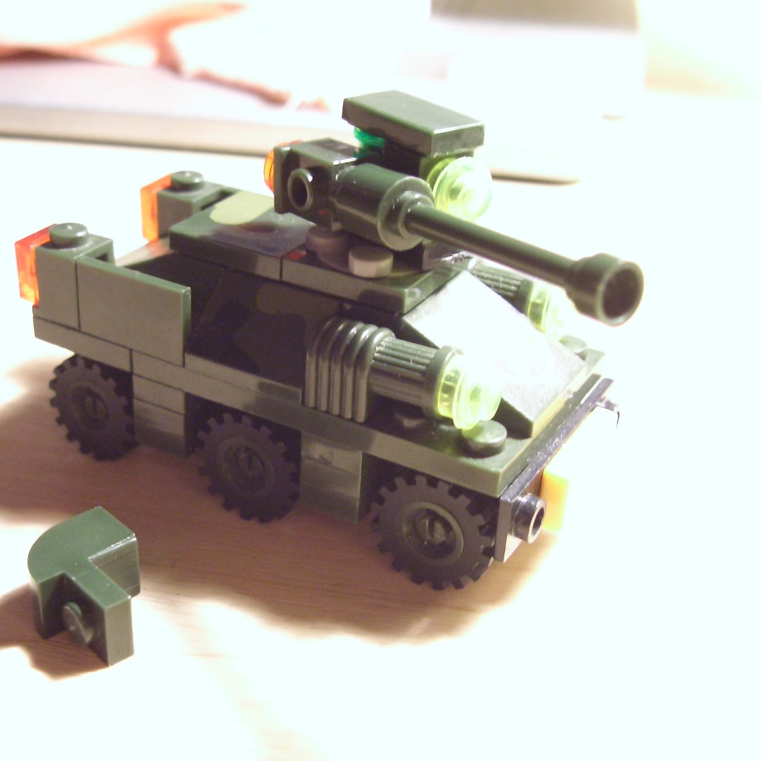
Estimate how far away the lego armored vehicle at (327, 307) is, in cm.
14.4
